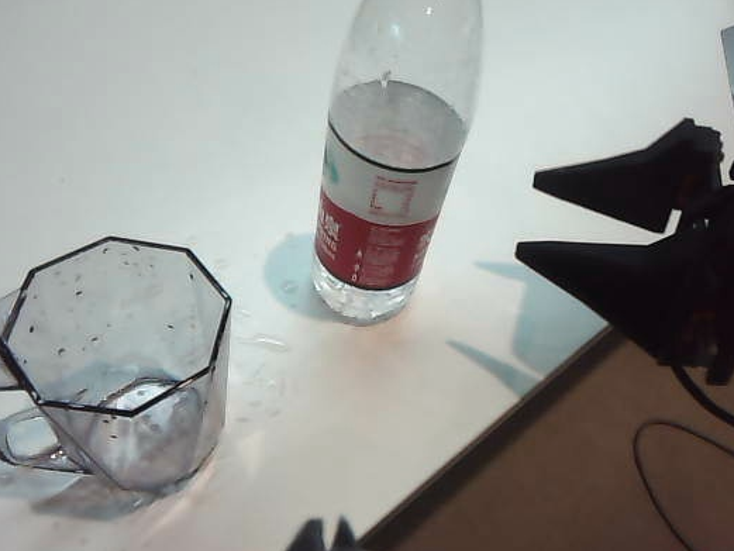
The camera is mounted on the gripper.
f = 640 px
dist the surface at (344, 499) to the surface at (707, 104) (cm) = 51.0
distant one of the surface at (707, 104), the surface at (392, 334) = surface at (707, 104)
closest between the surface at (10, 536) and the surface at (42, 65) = surface at (10, 536)
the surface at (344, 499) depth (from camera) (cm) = 31.7
